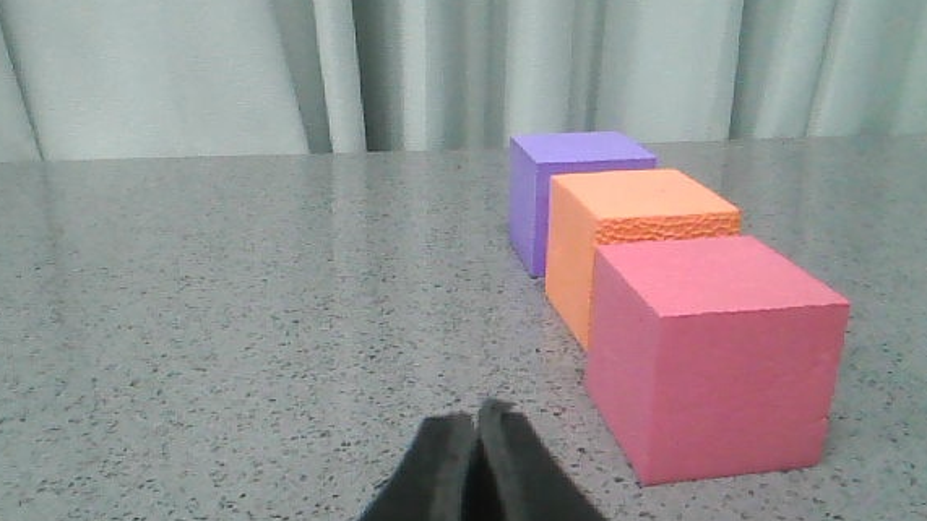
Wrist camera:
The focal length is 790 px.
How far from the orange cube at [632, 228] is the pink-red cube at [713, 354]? around 82 millimetres
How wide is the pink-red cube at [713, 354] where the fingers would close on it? around 83 millimetres
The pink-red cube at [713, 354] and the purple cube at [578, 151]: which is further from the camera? the purple cube
